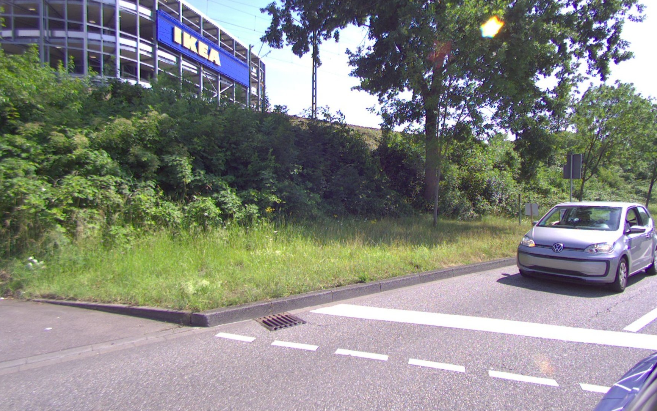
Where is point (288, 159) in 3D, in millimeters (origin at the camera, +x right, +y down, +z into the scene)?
(-1304, -1436, 12152)

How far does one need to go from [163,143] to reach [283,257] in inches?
191

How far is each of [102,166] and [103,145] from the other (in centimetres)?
124

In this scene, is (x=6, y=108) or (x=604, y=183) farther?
(x=604, y=183)

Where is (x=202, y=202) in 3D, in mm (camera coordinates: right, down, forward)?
(-2818, -71, 8410)

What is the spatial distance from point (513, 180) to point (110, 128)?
21.1 metres

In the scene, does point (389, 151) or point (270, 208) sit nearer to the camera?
point (270, 208)

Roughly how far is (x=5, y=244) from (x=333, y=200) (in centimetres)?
881

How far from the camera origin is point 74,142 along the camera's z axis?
786cm

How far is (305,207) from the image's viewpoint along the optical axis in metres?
11.4

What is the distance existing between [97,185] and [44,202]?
94cm

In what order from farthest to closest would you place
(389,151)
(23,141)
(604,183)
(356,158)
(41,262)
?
1. (604,183)
2. (389,151)
3. (356,158)
4. (23,141)
5. (41,262)

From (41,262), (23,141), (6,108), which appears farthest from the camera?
(6,108)

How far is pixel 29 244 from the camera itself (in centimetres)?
636

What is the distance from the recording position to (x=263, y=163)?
36.3ft

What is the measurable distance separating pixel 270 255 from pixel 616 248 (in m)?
6.03

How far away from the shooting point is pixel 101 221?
24.3 feet

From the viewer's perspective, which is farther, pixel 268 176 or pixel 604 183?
pixel 604 183

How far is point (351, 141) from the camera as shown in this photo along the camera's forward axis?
61.3ft

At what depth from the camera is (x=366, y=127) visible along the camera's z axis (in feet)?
90.7

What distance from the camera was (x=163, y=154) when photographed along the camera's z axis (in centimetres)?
986

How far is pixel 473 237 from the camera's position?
1020cm

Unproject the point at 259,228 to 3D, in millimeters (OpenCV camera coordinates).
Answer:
(-1610, 512, 8806)
